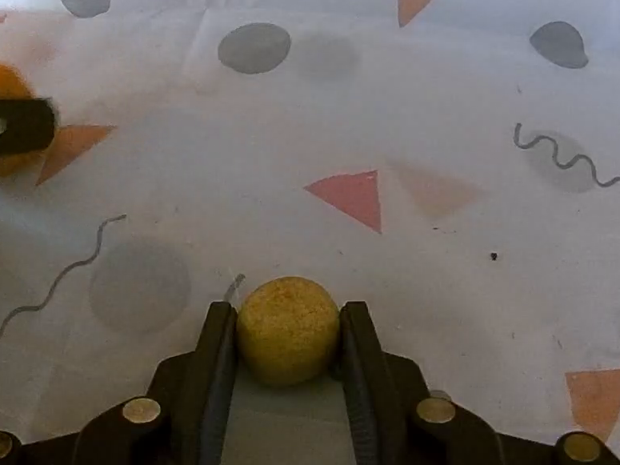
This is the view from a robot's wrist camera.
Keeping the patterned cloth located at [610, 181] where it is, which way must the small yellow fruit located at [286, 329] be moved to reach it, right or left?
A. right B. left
A. right

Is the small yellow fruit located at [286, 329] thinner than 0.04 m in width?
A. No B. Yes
B. Yes

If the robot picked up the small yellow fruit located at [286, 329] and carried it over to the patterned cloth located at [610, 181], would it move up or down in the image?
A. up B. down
A. up

